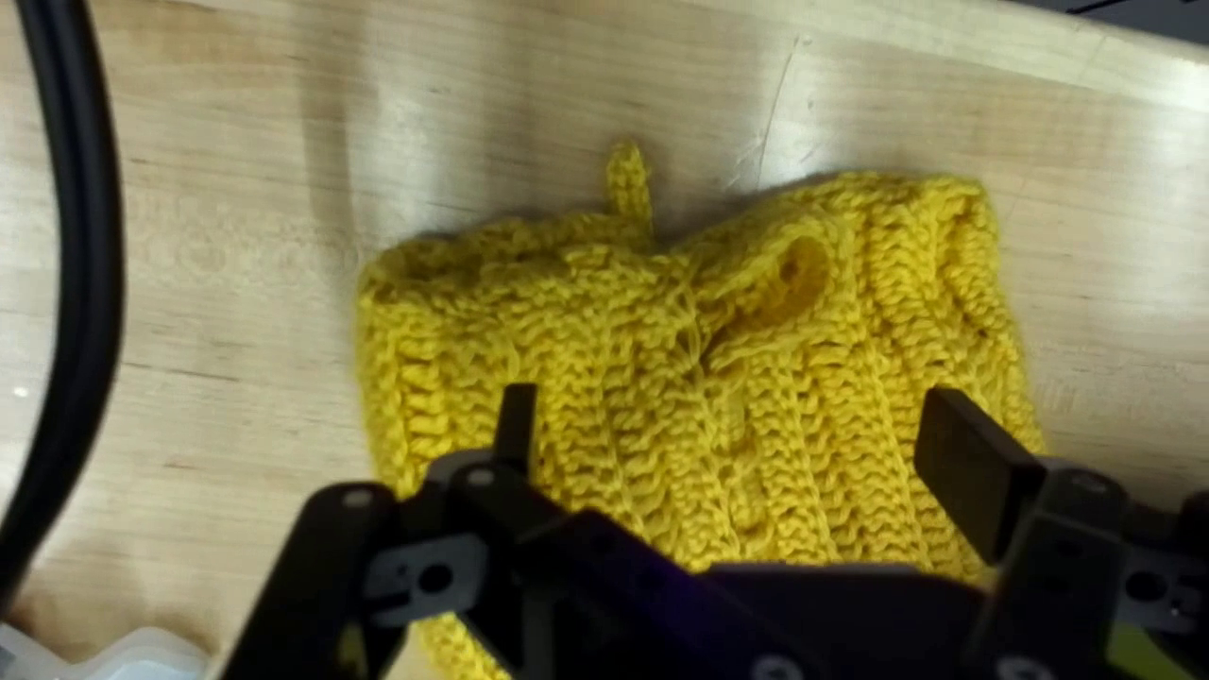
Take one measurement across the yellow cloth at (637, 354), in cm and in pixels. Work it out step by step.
Real size ≈ 19.6 cm
Endpoints: (357, 326), (1027, 393)
Size in the image = √((1027 − 357)² + (393 − 326)²) = 673 px
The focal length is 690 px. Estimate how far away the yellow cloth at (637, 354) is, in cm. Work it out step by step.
Distance = focal length × real size ÷ size in the image = 690 × 19.6 ÷ 673 = 20.1 cm
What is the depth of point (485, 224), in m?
0.208
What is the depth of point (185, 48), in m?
0.191
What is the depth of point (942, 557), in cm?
22.0
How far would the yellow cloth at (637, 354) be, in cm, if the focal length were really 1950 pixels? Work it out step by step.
Distance = focal length × real size ÷ size in the image = 1950 × 19.6 ÷ 673 = 56.8 cm
